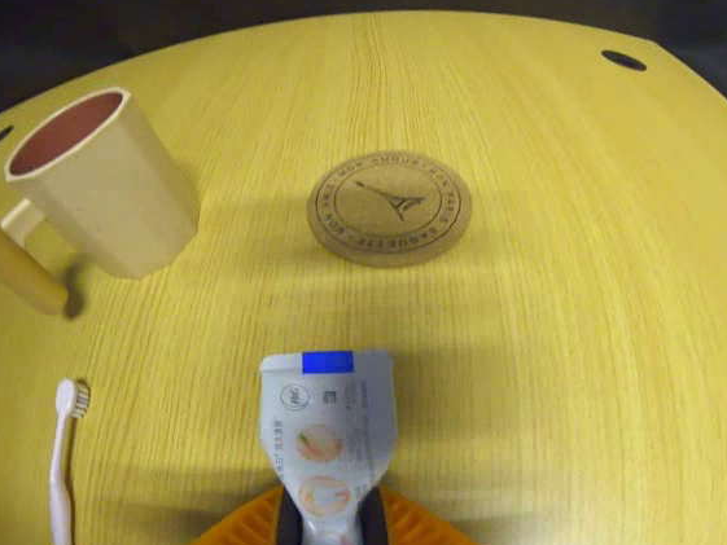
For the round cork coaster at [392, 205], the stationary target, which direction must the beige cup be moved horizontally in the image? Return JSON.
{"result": "right"}
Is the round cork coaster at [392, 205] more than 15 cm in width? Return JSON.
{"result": false}
